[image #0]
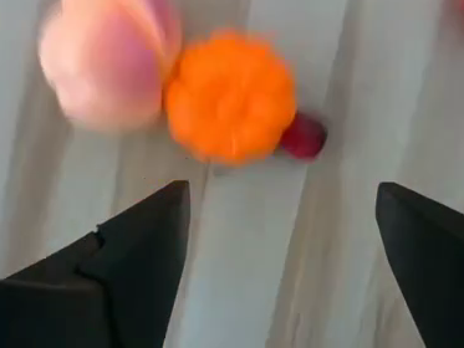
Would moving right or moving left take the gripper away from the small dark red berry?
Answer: left
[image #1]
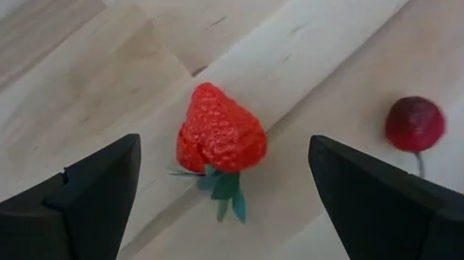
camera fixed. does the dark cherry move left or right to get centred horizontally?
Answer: left
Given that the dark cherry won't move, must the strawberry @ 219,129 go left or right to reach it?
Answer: right
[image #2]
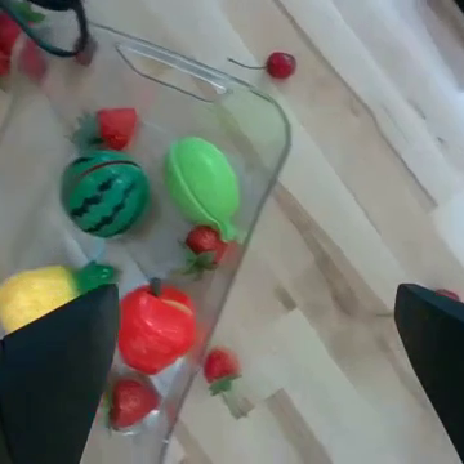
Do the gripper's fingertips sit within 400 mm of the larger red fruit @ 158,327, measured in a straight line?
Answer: yes
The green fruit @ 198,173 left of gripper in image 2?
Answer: yes
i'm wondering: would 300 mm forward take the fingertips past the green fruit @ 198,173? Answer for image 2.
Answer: yes
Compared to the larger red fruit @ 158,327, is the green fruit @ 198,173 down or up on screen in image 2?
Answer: up
